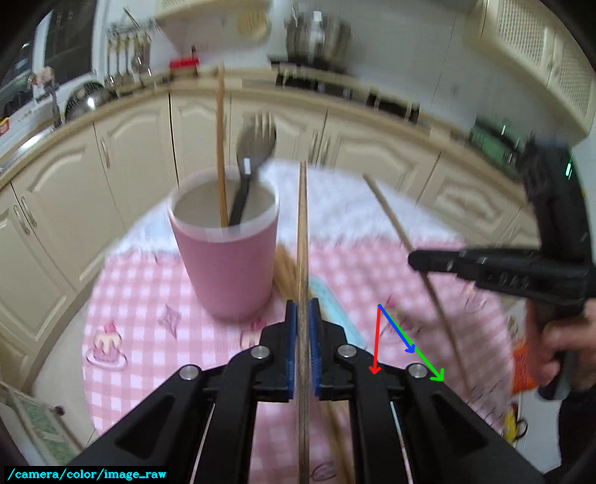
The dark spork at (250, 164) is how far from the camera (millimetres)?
170 millimetres.

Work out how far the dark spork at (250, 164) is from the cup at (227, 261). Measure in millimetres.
79 millimetres.

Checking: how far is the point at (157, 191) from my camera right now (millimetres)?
1075 millimetres.

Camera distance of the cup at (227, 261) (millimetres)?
146 millimetres.

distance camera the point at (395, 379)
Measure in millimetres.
67 millimetres.

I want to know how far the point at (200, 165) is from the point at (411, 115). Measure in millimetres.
1049 millimetres.

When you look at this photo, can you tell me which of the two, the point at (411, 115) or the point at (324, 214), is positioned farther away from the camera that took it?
The point at (411, 115).

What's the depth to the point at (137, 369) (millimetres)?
146 millimetres.

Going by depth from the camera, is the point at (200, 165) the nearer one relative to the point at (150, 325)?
No.

